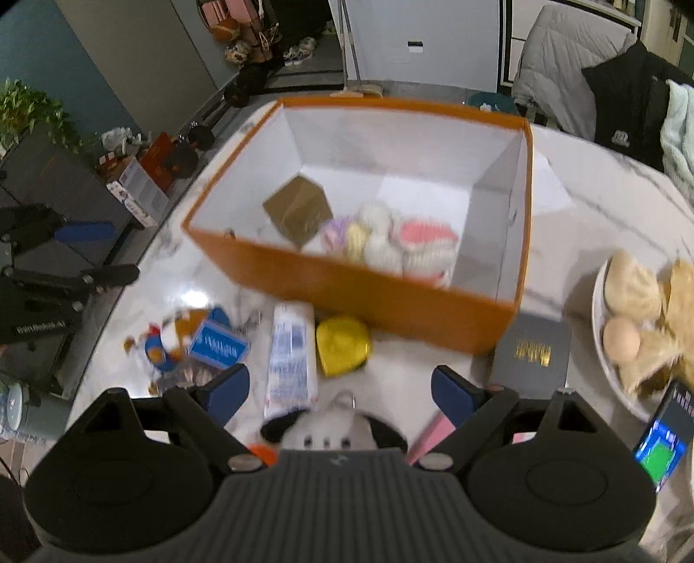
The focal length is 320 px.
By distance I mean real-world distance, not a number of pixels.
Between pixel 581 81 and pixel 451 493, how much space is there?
0.90 m

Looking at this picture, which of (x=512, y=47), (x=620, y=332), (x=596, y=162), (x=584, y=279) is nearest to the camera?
(x=620, y=332)

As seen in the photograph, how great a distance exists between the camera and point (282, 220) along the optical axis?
34.0 centimetres

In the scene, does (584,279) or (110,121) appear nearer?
(584,279)

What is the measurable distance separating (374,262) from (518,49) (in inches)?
72.56

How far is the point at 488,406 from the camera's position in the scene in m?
0.08

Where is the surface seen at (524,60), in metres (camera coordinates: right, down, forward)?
(0.479, -0.620, 0.603)

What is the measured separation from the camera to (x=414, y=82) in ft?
5.64

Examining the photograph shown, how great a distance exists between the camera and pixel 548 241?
32.3cm

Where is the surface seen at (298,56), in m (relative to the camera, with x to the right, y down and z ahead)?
(-0.434, -2.110, 2.331)

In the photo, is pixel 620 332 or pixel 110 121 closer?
pixel 620 332

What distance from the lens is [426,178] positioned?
1.270 ft

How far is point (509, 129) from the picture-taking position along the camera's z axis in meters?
0.27

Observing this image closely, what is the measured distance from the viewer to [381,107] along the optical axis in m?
0.32

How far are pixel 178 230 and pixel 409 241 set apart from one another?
1.211ft

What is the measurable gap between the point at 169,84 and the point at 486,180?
2.45 metres

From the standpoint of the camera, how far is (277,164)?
1.318 feet

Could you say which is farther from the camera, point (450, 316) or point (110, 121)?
point (110, 121)

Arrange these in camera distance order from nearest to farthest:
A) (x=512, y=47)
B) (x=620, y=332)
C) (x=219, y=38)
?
(x=620, y=332) < (x=512, y=47) < (x=219, y=38)

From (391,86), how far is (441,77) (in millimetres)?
331

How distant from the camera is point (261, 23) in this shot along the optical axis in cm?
198.6

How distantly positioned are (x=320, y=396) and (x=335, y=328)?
6.8 cm

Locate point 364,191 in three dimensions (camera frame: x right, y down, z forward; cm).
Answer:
(2.3, -12.9, 40.6)
